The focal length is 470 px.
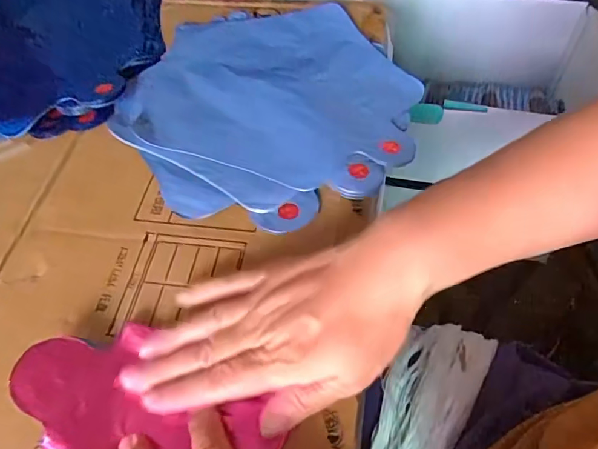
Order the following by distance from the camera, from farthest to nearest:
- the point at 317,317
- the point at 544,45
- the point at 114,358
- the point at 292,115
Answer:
the point at 544,45, the point at 292,115, the point at 114,358, the point at 317,317

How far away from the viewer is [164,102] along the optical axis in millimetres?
408

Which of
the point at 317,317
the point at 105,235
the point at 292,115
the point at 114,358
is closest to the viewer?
the point at 317,317

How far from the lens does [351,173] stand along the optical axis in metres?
0.35

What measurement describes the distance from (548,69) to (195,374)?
69.7cm

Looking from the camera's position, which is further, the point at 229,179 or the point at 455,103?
the point at 455,103

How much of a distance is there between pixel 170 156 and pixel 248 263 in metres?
0.12

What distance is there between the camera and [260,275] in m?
0.29

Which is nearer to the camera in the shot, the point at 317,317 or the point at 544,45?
the point at 317,317

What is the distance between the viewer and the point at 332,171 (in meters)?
0.35

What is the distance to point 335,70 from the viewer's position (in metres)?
0.43

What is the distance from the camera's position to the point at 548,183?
0.875 ft

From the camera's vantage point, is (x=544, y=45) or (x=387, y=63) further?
(x=544, y=45)

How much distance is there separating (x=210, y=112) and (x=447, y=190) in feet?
0.71

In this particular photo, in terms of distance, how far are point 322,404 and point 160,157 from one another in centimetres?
22.8

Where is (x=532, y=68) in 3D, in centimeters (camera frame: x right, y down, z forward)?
(35.9, -24.0, 70.7)

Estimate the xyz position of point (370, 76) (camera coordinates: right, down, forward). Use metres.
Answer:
(0.064, -0.134, 0.423)

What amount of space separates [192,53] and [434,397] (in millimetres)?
406

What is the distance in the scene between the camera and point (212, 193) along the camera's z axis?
0.35 metres

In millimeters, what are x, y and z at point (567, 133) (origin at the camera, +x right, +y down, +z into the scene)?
(163, -55, 279)

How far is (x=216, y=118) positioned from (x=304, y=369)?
9.21 inches

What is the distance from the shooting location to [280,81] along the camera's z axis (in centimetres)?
41.8

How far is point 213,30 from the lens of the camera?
47.4cm
